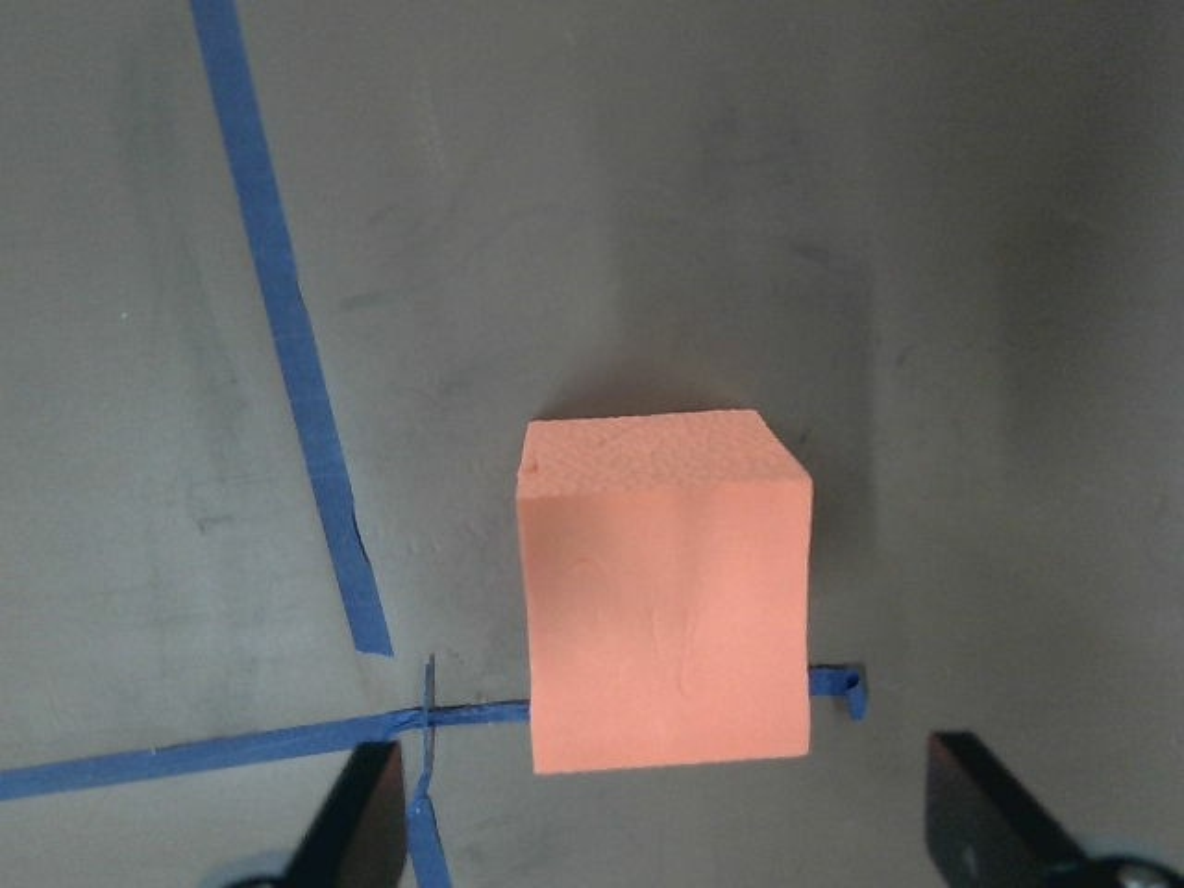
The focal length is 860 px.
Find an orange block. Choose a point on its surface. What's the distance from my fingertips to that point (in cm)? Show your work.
Where the fingertips would meet: at (659, 756), depth ≈ 16.0 cm
Orange block: at (663, 526), depth ≈ 16.9 cm
Forward = object depth − fingertip depth = 16.9 − 16.0 = 0.9 cm
Right of the fingertips ≈ 0.1 cm
Down from the fingertips ≈ -4.2 cm
Distance = √(forward² + right² + down²) = √(0.9² + 0.1² + (-4.2)²) = 4.3 cm
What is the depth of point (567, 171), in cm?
20.7
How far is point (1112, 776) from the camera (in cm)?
25.9
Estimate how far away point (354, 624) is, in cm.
23.9
